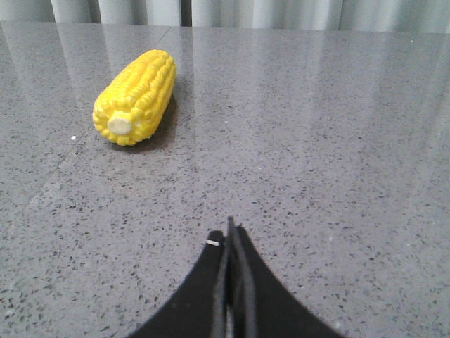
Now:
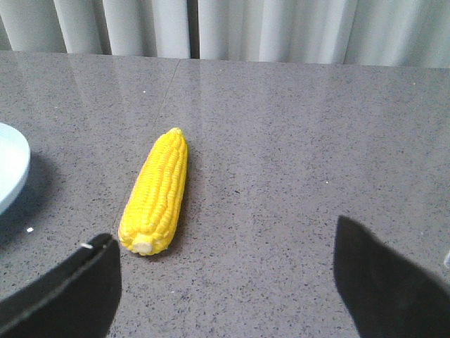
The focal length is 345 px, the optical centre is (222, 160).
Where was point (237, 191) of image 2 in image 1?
[230, 107]
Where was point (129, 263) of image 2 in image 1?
[105, 154]
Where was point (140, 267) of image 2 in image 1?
[117, 157]
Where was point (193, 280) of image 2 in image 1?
[180, 167]
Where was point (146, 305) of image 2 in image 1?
[122, 185]
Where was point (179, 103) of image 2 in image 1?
[169, 52]
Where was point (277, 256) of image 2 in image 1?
[277, 150]
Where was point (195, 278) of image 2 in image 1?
[181, 166]
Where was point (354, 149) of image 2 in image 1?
[355, 79]
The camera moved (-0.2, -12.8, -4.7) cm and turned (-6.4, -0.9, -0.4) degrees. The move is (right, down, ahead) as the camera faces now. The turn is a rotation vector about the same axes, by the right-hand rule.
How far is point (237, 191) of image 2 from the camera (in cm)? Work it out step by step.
Match in image 1: (230, 107)
Lens distortion: small
Corrected for the turn = (230, 107) rotated by (6.4, 0.9, 0.4) degrees = (236, 67)
Shift in y = 67 - 191 = -124 px
Pixels from centre = 67 - 160 = -93 px
Depth = (focal length * move down - pixels from centre * move ahead) / shift = (345 * (-12.8) - (-93) * (-4.7)) / (-124) = (-4416 - 437.1) / (-124) = -4853.1 / (-124) = 39.1 cm
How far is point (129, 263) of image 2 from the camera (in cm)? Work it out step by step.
Match in image 1: (105, 154)
Lens distortion: small
Corrected for the turn = (105, 154) rotated by (6.4, 0.9, 0.4) degrees = (110, 115)
Shift in y = 115 - 263 = -148 px
Pixels from centre = 115 - 160 = -45 px
Depth = (focal length * move down - pixels from centre * move ahead) / shift = (345 * (-12.8) - (-45) * (-4.7)) / (-148) = (-4416 - 211.5) / (-148) = -4627.5 / (-148) = 31.3 cm
